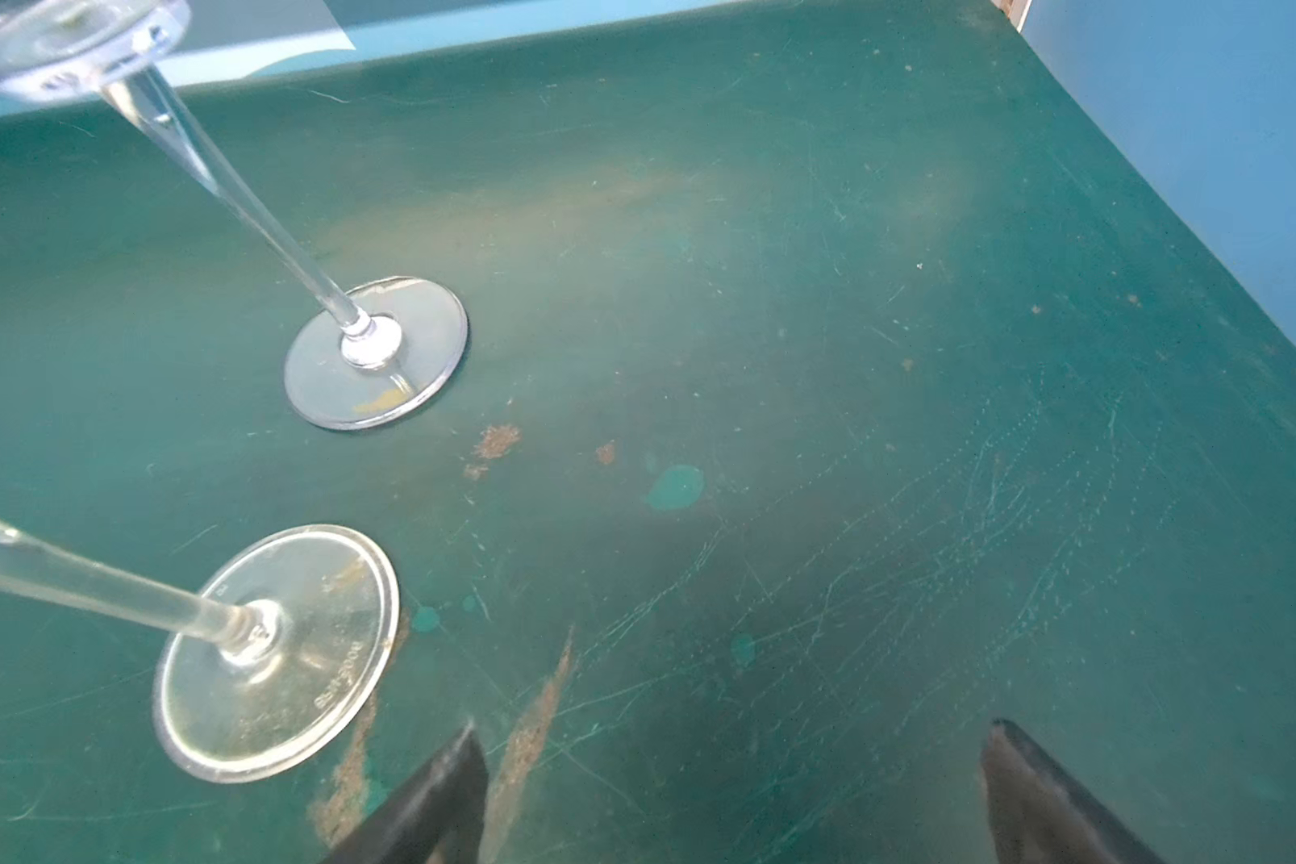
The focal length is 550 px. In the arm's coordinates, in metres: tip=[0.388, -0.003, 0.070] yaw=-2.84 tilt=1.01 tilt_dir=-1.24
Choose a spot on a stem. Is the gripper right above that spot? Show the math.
Stem: at (106, 590)
Going straight down, the gripper lands at: (725, 769)
Offset right in the image ≈ -0.137 m
Offset up in the image ≈ 0.033 m
Image right, in the arm's axes = (cos(yaw), sin(yaw)) = (cos(-2.84), sin(-2.84)) = (-0.955, -0.297)
Image up, in the arm's axes = (-sin(yaw), cos(yaw)) = (0.297, -0.955)
Move = offset right × image right + offset up × image up = -0.137 × (-0.955, -0.297) + 0.033 × (0.297, -0.955) = (0.141, 0.009) m
Goal = tip + move = (0.388, -0.003) + (0.141, 0.009) = (0.529, 0.006) m
Distance to move = √(0.141² + 0.009²) = 0.141 m
Lined up (within 0.02 m)? 0.141 ≥ 0.02, so no
